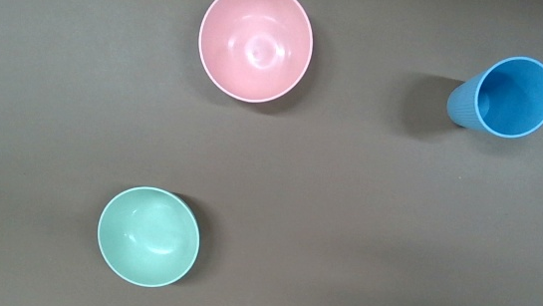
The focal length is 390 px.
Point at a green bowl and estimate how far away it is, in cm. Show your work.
Pixel: (147, 228)
Edges: (98, 236), (198, 236)
Span in the image = 198 − 98 = 100 px
Actual span ≈ 13.3 cm
Distance = focal length × actual span ÷ span in the image = 390 × 13.3 ÷ 100 = 51.9 cm
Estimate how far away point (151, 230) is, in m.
0.551
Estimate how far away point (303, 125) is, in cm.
52.1
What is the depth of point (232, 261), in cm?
56.0
